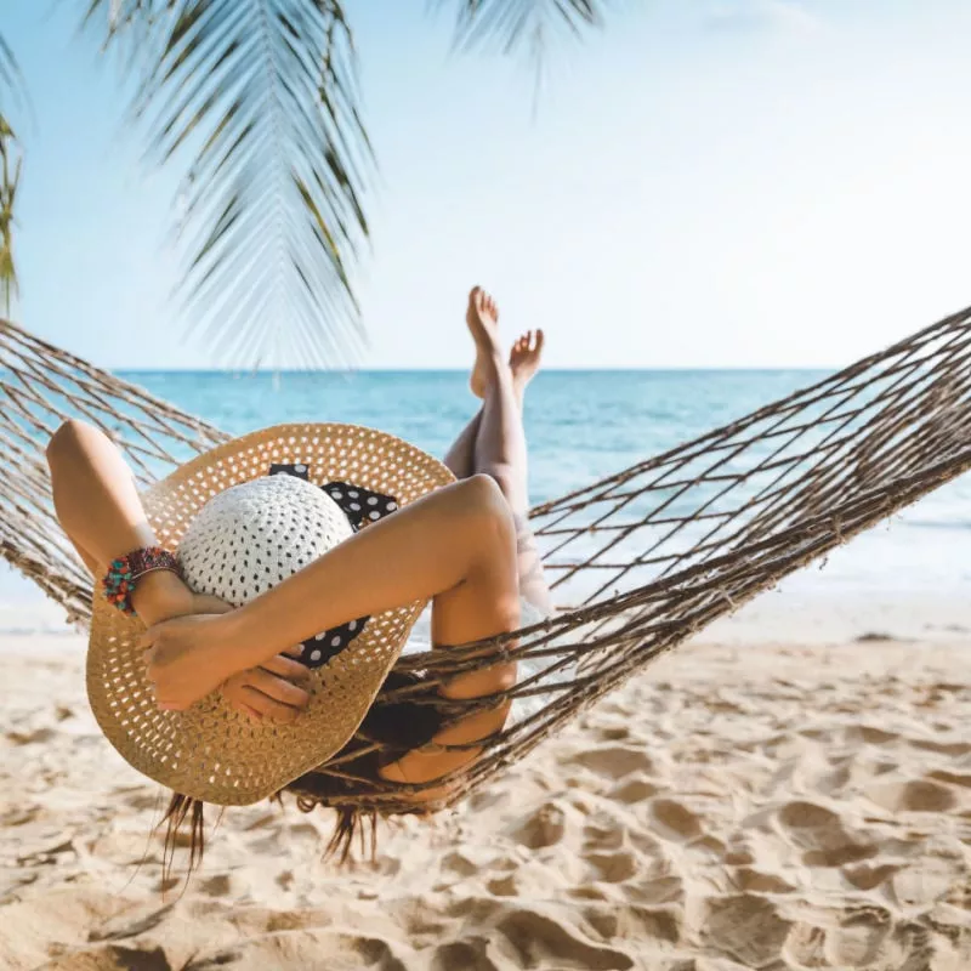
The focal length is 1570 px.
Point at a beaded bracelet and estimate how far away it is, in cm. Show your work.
Position in the image: (134, 572)
Edge pixels: (104, 596), (166, 550)
Size in pixels = sqrt((166 - 104)^2 + (596 - 550)^2) = 77 px
Physical size: about 7.5 cm
Depth = focal length * physical size / size in pixels = 1570 * 7.5 / 77 = 152.9 cm
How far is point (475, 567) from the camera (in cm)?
149.4
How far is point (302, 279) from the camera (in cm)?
132.3
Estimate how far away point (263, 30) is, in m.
1.420
